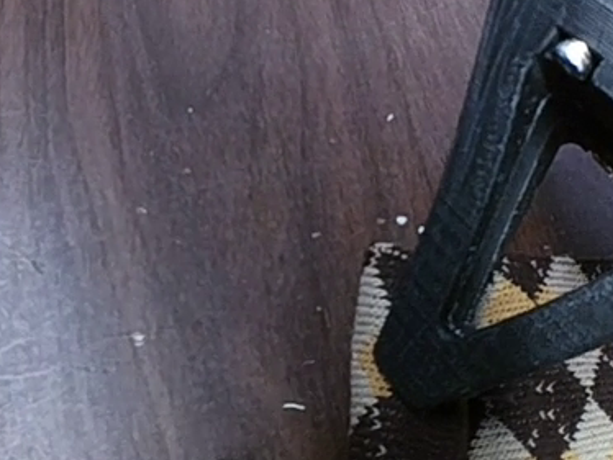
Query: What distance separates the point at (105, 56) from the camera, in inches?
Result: Roughly 5.1 inches.
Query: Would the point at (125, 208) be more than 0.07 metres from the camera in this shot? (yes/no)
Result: Yes.
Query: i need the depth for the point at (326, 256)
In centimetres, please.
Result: Roughly 12.3 centimetres.
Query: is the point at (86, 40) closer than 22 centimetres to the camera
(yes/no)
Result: Yes.
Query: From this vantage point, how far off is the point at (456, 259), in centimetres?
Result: Roughly 8.9 centimetres.
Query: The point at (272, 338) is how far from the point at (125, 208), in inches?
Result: Roughly 1.7 inches.
